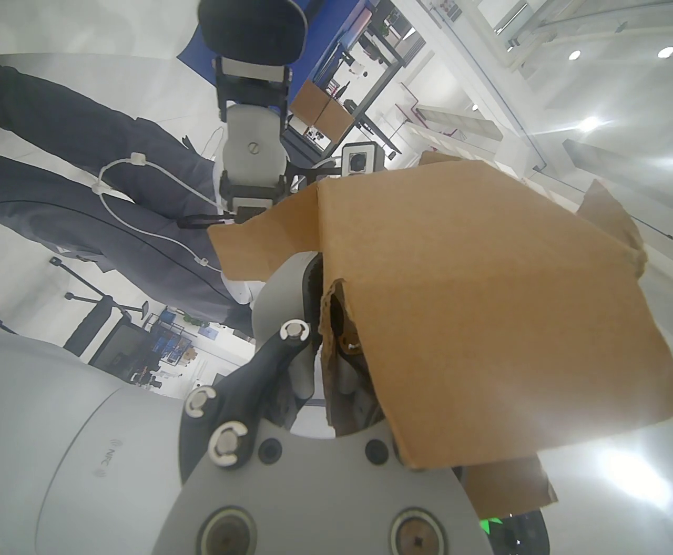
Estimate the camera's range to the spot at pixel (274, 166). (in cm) approximately 19.6 centimetres
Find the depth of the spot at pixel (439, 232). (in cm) approximately 8.8 centimetres
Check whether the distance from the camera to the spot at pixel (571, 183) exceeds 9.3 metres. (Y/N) N
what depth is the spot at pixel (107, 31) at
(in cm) approximately 23.8 centimetres
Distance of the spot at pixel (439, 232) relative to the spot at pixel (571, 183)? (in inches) approximately 250.1 inches
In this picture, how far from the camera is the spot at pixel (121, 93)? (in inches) approximately 49.0 inches
